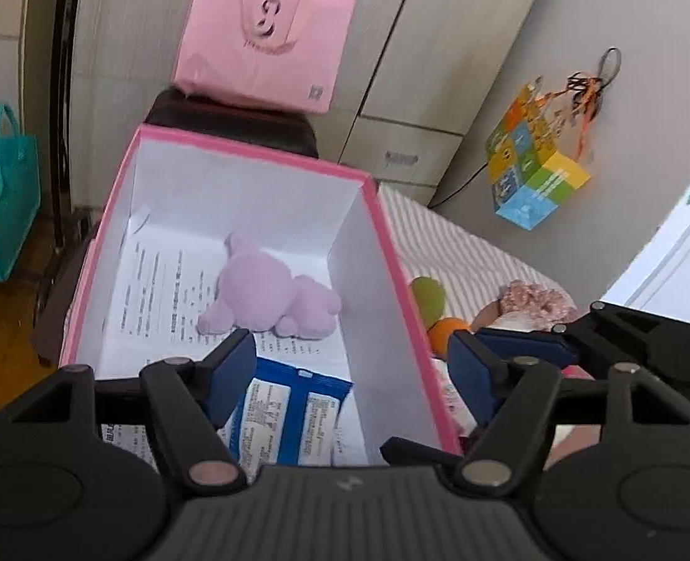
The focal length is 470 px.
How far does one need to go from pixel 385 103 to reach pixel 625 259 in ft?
2.25

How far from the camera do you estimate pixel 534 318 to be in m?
0.47

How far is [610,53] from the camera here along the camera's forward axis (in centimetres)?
78.6

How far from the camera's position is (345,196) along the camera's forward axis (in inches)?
16.04

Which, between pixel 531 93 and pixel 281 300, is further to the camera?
pixel 531 93

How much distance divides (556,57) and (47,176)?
132.6 cm

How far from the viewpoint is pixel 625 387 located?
84 millimetres

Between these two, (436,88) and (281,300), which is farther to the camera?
(436,88)

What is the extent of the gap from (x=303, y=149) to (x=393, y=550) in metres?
0.90

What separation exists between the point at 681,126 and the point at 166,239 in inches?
32.70

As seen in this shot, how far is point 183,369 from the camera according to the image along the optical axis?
0.11 metres

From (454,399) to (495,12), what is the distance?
1003 millimetres

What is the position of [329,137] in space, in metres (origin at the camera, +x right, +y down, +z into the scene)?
(-0.041, -0.361, 1.141)

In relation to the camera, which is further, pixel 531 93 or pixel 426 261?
pixel 531 93

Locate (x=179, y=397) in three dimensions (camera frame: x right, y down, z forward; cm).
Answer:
(-3.3, 2.4, 8.7)

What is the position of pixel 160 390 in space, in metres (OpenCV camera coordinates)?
(-0.037, 0.023, 0.088)

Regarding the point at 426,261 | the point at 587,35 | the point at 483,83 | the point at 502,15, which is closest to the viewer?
the point at 426,261

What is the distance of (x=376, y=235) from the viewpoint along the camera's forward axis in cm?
36.3

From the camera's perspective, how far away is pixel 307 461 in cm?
29.0

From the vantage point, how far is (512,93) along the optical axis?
1.10 metres

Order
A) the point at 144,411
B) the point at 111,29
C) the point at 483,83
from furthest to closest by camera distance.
the point at 483,83 → the point at 111,29 → the point at 144,411

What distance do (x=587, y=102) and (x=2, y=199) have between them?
3.905ft

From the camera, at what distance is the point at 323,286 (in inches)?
15.82
